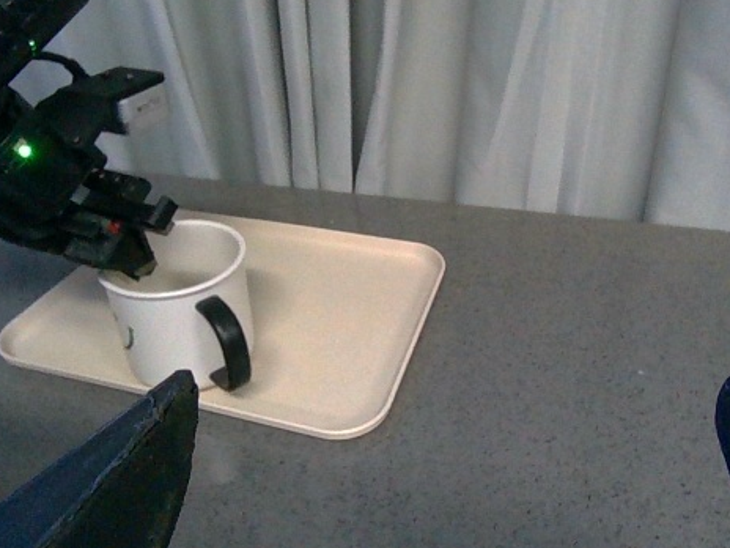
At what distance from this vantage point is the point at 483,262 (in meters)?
0.564

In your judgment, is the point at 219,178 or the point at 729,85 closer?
the point at 729,85

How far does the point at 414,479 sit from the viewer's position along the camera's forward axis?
0.374 meters

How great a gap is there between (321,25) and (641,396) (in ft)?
1.373

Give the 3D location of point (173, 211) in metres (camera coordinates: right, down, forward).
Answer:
(-0.119, -0.039, 0.400)

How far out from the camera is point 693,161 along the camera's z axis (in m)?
0.542

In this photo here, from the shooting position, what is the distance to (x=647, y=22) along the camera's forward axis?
517 millimetres

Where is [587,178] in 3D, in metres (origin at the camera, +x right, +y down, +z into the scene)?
(0.219, -0.094, 0.600)

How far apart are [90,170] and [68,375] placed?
0.173 metres

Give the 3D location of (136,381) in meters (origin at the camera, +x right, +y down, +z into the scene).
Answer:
(-0.159, 0.075, 0.451)

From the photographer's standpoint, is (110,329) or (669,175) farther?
(669,175)

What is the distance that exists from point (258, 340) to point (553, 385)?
0.218 metres

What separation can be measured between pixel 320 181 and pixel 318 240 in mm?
117

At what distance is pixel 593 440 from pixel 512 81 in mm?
314

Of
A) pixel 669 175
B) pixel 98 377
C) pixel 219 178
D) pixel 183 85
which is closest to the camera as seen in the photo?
pixel 98 377

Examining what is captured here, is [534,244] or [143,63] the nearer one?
[534,244]

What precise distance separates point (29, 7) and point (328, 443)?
0.287 m

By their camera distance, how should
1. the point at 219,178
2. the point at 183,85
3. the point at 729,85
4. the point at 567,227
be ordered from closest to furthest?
the point at 729,85
the point at 567,227
the point at 183,85
the point at 219,178

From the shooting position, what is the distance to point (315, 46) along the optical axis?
23.28 inches

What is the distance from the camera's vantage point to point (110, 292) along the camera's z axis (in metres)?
0.392

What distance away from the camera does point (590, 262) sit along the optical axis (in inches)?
21.87

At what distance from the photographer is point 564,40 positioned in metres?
0.510

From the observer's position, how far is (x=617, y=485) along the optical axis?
1.179 ft
